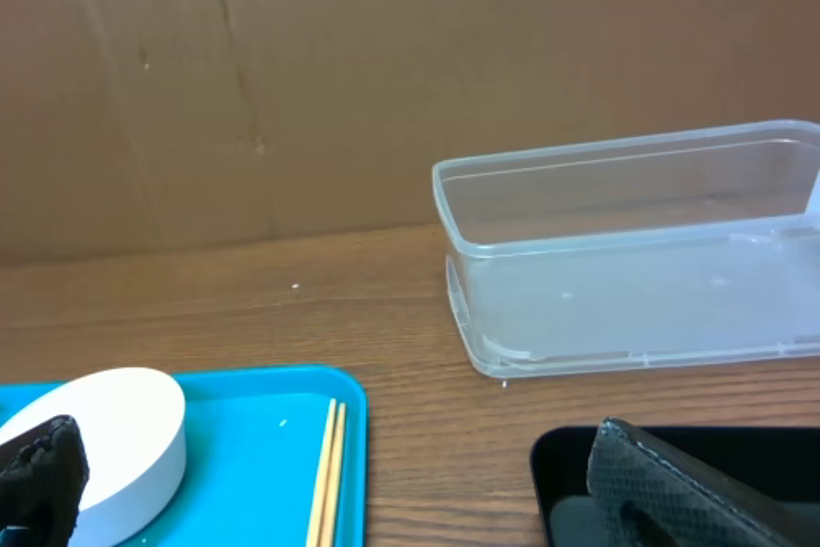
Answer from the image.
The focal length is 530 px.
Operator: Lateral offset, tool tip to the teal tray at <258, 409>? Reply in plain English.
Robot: Measured left/right from the fingertips, the teal tray at <258, 409> sits 2.2 inches to the left.
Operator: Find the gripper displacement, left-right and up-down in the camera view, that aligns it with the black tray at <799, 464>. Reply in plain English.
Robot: Before approaching the black tray at <799, 464>, the arm must first move 8.6 inches to the right and 4.9 inches down.
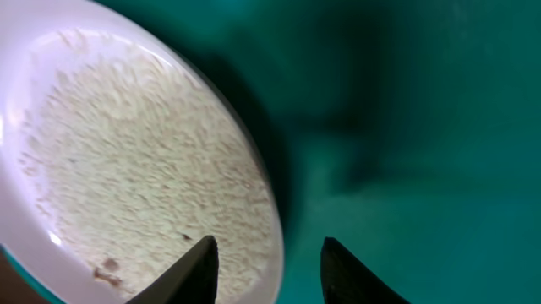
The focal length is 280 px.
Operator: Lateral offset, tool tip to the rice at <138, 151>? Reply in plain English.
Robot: Measured left/right from the fingertips, the rice at <138, 151> sits 2.5 inches to the left.
